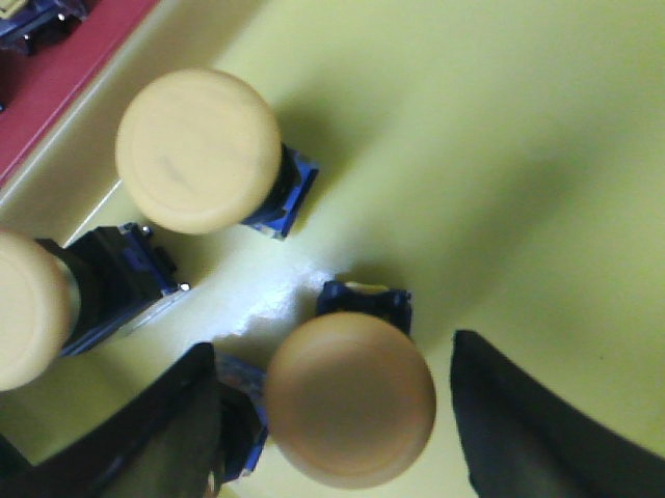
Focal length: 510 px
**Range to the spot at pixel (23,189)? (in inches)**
6.8 inches

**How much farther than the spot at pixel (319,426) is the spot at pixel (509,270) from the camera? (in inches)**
2.8 inches

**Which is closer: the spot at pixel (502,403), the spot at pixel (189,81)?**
the spot at pixel (502,403)

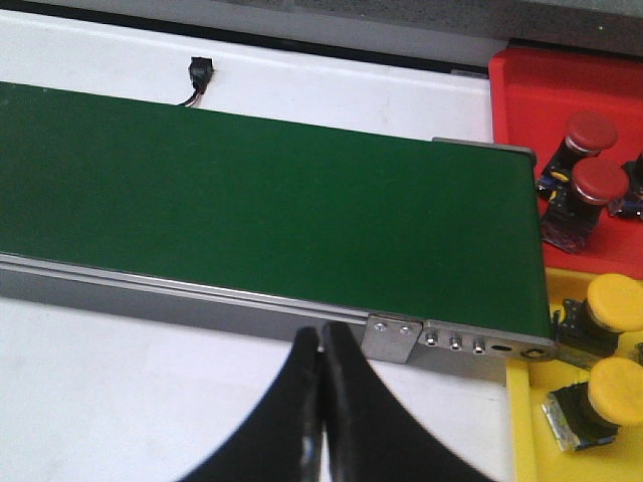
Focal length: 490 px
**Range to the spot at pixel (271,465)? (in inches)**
2.5 inches

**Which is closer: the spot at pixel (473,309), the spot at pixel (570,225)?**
the spot at pixel (473,309)

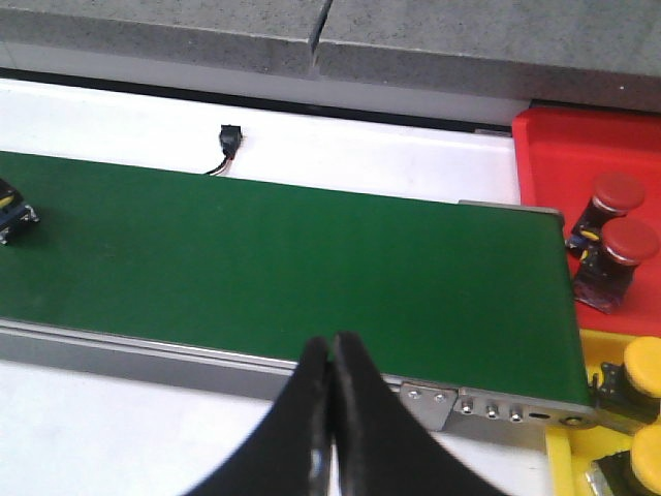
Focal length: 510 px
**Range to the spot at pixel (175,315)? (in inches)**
13.1 inches

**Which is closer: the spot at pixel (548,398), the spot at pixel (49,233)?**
the spot at pixel (548,398)

